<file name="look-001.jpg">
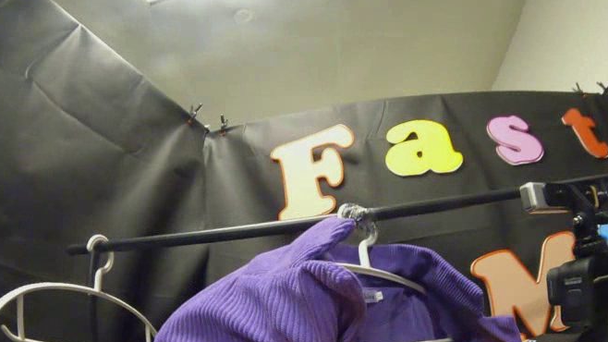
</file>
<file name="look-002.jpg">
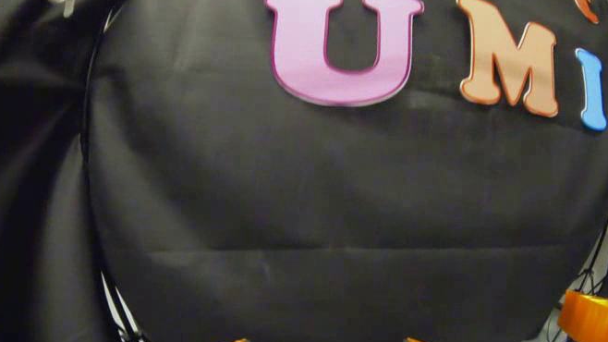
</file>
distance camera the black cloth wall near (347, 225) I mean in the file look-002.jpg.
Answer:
51.0 centimeters
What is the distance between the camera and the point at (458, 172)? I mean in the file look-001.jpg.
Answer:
73.1 centimeters
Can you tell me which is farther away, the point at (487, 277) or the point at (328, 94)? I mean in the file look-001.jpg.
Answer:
the point at (328, 94)
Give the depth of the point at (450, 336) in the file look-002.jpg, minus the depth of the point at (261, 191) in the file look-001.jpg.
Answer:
-29.1 centimeters
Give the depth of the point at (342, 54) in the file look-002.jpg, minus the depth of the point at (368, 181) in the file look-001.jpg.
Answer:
-28.2 centimeters
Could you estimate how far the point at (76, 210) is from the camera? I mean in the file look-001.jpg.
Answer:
44.3 centimeters
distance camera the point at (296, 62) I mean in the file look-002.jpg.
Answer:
48.8 centimeters
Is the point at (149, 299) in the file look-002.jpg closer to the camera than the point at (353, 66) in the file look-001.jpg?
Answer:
yes
